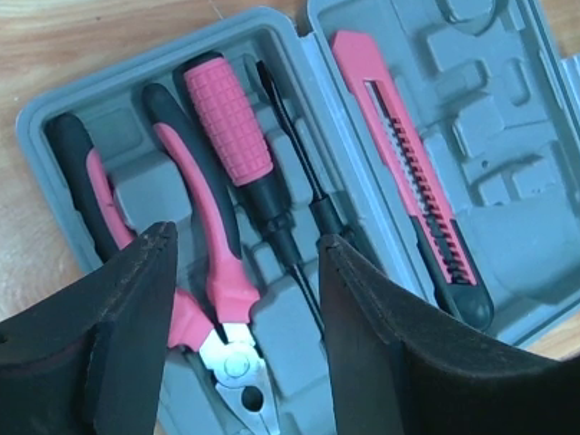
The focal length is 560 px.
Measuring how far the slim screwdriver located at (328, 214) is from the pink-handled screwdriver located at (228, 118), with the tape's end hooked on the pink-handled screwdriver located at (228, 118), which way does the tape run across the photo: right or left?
Right.
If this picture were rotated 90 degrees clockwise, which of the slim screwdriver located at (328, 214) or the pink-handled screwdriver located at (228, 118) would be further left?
The slim screwdriver.
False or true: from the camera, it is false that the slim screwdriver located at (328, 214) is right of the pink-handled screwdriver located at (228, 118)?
False.
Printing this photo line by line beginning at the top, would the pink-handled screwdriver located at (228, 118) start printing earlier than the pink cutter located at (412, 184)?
Yes.
